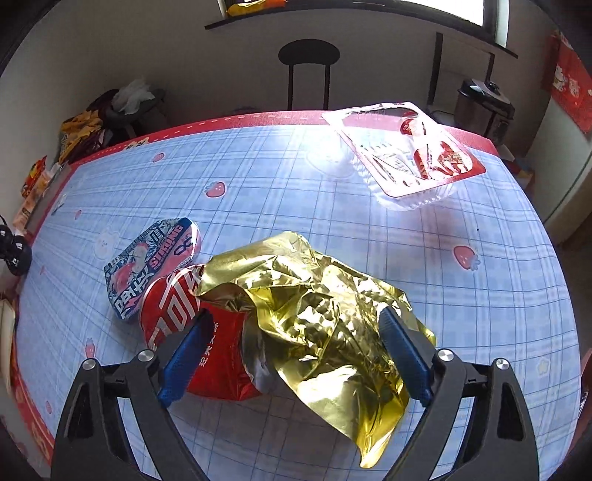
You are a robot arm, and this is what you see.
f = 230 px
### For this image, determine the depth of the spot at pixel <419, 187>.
about 152 millimetres

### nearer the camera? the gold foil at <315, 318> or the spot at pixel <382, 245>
the gold foil at <315, 318>

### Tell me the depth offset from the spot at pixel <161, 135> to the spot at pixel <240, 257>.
about -277 millimetres

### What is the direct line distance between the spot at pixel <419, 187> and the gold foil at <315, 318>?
about 129 millimetres

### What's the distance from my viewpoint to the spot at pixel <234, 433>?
about 123 millimetres

